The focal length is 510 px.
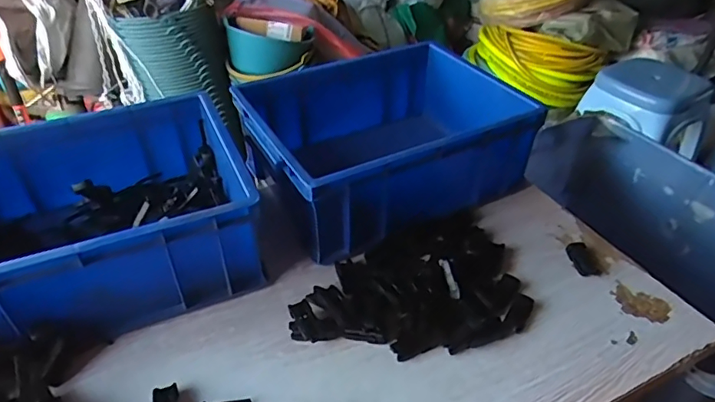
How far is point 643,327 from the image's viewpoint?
53.3 centimetres

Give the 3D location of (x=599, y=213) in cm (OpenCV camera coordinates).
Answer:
(47.5, 2.5, 100.6)

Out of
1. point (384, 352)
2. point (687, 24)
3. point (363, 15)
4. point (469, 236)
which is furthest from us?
point (363, 15)

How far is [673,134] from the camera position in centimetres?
163.9

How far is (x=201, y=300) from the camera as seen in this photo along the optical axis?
0.551 m

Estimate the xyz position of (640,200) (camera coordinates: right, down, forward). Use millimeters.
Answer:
(522, -1, 946)

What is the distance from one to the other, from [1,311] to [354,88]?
52.4 cm

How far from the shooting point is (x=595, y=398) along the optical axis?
1.535ft

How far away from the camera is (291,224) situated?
2.177ft

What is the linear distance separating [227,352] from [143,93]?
1.267 m

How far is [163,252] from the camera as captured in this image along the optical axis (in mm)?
494

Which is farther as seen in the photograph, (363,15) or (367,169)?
(363,15)

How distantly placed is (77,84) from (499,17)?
4.782 feet

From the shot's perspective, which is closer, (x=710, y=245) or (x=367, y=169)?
(x=367, y=169)

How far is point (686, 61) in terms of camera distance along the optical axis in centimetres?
172.9

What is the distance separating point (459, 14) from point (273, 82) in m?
2.115

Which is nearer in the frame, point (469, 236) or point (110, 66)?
point (469, 236)

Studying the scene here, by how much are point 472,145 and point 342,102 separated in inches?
9.55

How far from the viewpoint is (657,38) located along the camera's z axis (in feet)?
5.856

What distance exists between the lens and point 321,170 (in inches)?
32.21

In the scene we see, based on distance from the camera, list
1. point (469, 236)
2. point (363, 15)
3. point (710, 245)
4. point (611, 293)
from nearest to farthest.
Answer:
point (611, 293) → point (469, 236) → point (710, 245) → point (363, 15)

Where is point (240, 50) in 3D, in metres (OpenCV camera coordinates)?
(-0.361, -0.465, 1.580)

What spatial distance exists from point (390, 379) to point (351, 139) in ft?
1.391
